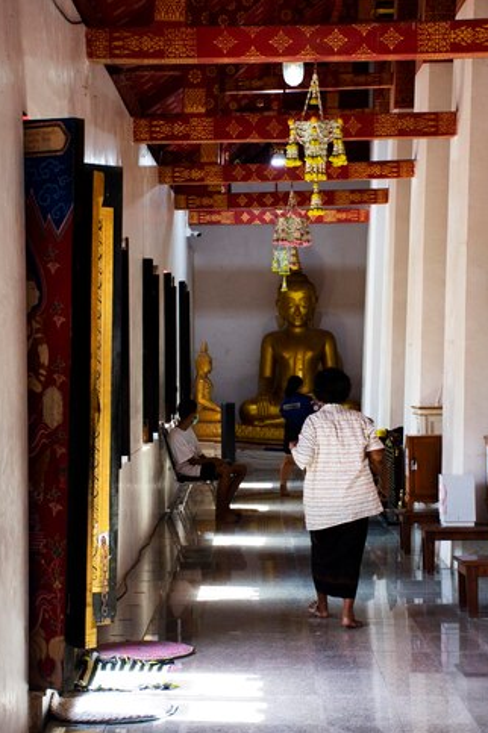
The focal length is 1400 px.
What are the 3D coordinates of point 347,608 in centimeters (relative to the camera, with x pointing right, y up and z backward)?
(59, -137, -794)

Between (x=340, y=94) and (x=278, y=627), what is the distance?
14456mm

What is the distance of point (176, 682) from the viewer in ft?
21.4

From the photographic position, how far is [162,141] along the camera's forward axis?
35.6 feet

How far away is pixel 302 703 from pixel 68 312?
2.00m

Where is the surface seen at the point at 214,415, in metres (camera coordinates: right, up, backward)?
(-0.43, -0.72, -20.65)

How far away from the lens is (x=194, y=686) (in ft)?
21.1

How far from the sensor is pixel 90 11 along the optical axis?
8107 millimetres

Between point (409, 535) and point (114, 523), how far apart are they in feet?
16.9

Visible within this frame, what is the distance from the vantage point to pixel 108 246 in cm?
592

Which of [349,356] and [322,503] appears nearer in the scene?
[322,503]

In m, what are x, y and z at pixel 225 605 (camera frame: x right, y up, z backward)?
(-0.12, -1.46, -8.61)

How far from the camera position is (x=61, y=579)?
18.8ft

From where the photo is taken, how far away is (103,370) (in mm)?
5848

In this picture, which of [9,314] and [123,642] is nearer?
[9,314]

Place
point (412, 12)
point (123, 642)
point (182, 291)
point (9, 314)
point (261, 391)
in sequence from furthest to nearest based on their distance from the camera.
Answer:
1. point (261, 391)
2. point (182, 291)
3. point (412, 12)
4. point (123, 642)
5. point (9, 314)

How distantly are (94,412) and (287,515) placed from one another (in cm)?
783

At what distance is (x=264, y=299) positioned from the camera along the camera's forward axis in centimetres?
2304

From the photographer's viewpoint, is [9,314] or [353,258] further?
[353,258]

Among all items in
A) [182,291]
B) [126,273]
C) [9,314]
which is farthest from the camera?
[182,291]

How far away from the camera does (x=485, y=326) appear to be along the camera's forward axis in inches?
387

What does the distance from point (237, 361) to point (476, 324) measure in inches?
532

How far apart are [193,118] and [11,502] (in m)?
5.81
